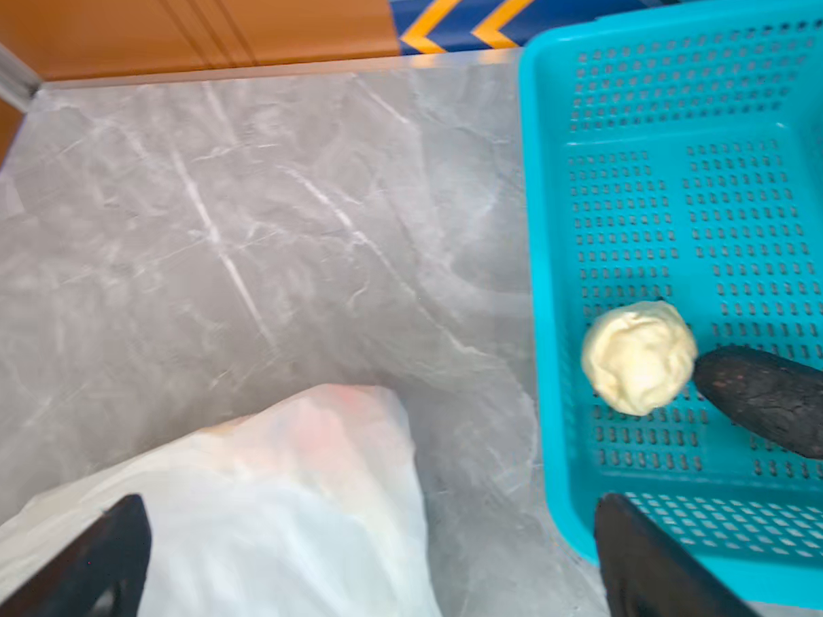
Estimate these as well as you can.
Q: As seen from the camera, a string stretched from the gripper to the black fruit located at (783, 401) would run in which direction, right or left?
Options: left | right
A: right
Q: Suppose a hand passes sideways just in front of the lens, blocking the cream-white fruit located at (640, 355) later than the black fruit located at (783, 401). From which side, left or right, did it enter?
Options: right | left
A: right
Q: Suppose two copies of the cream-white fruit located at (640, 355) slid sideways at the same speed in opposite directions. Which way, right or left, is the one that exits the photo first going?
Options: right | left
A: right
